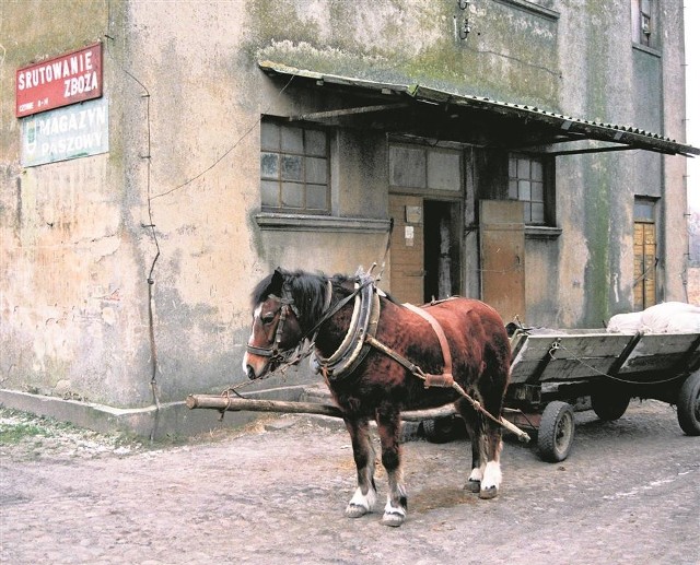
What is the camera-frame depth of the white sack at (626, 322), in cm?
940.6
